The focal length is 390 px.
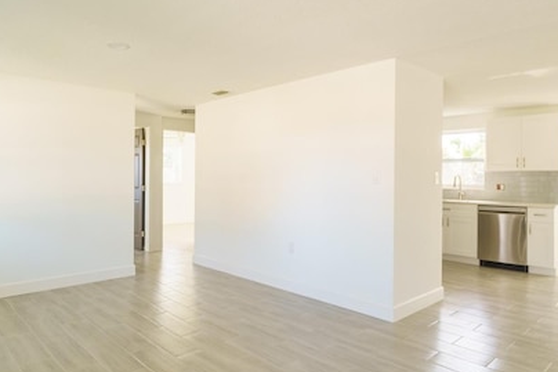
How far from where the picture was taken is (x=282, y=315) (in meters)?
3.76

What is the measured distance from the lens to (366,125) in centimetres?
382

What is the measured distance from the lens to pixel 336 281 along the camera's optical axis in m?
4.12

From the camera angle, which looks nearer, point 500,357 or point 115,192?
point 500,357

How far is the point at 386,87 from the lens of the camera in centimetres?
363

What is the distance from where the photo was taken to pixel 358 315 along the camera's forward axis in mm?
3775

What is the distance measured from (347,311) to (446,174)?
4324 mm

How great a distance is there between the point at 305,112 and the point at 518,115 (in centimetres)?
385

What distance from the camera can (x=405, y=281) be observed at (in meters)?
3.77

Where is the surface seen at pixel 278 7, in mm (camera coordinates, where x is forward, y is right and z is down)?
(2483, -3, -1157)

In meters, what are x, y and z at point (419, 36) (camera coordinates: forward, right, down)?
(2.98, 1.09, -1.17)

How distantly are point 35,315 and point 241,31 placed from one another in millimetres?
3248

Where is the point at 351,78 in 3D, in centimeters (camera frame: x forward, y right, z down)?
(393, 74, -110)

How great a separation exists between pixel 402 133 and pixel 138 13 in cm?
248

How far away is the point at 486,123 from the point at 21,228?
21.9 feet

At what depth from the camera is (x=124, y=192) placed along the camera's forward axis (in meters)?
5.26

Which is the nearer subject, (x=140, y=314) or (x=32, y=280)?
(x=140, y=314)

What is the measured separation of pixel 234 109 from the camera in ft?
17.6

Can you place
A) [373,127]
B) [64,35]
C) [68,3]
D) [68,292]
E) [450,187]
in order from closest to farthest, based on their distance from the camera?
[68,3] < [64,35] < [373,127] < [68,292] < [450,187]

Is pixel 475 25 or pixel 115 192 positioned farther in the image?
pixel 115 192

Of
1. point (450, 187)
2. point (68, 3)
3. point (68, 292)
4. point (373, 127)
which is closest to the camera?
point (68, 3)

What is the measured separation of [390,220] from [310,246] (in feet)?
3.56

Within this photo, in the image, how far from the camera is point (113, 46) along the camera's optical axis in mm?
3320
